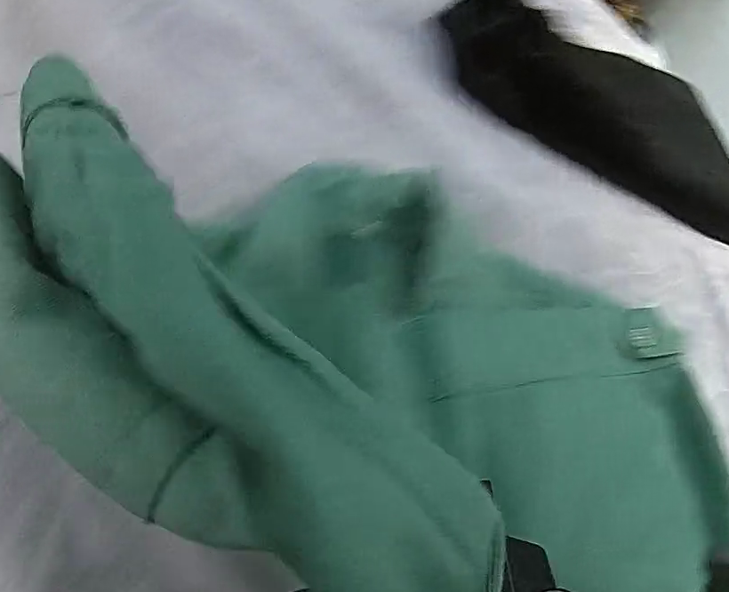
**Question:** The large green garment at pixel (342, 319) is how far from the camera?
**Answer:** 28.7cm

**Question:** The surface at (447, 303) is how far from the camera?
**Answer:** 31.9cm

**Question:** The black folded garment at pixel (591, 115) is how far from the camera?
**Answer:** 46.1cm

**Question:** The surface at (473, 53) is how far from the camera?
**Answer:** 48.3cm

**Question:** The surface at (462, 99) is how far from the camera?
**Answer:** 48.5cm

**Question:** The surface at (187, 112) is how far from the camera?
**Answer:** 34.7cm

